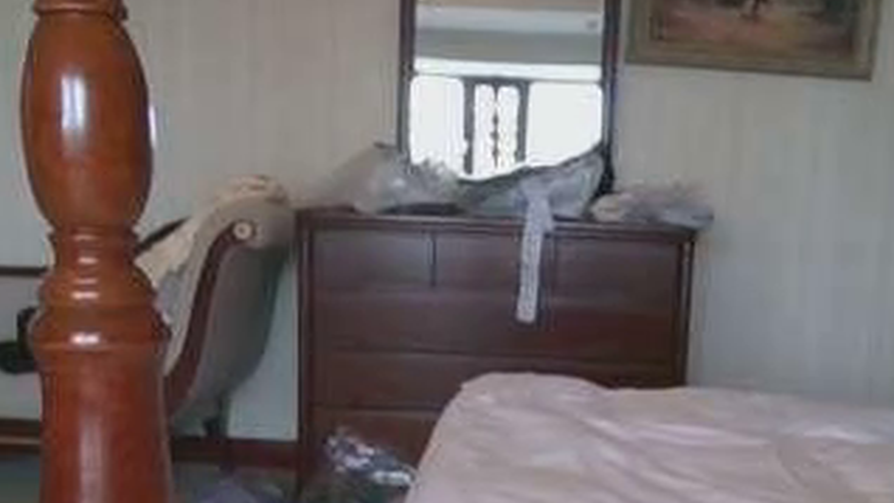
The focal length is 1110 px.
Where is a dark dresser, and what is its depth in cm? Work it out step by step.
Pixel: (406, 299)
Edges: (299, 342), (687, 342)
Size in pixels = 687 - 299 = 388 px
Real size ≈ 116.0 cm
Distance = focal length * real size / size in pixels = 1110 * 116.0 / 388 = 331.9 cm
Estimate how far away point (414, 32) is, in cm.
358.2
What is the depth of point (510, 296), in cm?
328.9
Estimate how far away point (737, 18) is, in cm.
361.1
